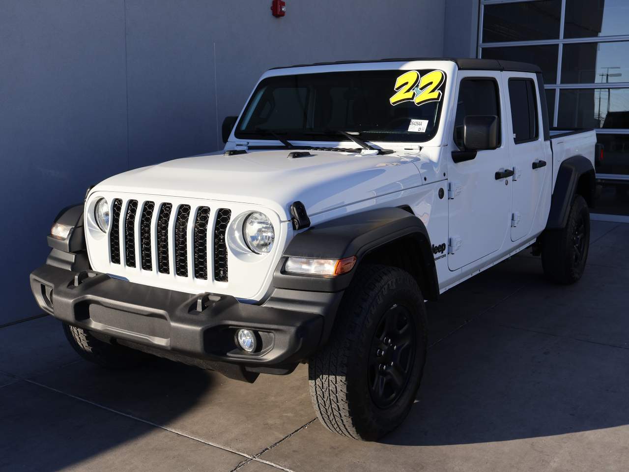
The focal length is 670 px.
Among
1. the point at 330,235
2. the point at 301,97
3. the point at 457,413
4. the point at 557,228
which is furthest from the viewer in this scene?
the point at 557,228

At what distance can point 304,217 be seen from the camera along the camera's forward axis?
2877 millimetres

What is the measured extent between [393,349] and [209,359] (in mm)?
935

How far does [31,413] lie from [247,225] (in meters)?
1.67

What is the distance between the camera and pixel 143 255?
318 centimetres

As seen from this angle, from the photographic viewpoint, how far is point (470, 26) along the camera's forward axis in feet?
35.4

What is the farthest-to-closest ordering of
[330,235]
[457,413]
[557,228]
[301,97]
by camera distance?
1. [557,228]
2. [301,97]
3. [457,413]
4. [330,235]

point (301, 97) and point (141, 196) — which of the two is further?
point (301, 97)

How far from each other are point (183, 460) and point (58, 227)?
138 centimetres

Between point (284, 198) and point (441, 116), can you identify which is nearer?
point (284, 198)

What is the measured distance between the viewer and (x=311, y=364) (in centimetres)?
296

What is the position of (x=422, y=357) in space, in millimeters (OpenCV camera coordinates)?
(552, 620, 3426)

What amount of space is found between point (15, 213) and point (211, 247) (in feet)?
8.68

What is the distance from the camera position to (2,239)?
4859 mm

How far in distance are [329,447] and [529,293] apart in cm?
314

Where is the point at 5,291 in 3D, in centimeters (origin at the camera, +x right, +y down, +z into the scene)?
(-227, 41, 493)

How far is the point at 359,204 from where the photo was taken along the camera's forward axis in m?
3.25

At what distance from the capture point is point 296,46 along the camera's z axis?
7625 millimetres

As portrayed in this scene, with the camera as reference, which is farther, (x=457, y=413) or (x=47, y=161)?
(x=47, y=161)

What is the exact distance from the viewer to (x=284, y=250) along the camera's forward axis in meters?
2.84

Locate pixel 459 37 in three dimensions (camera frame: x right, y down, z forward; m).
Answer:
(2.37, -3.24, 10.92)

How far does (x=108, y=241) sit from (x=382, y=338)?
1416 mm

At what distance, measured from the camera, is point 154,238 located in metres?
3.08
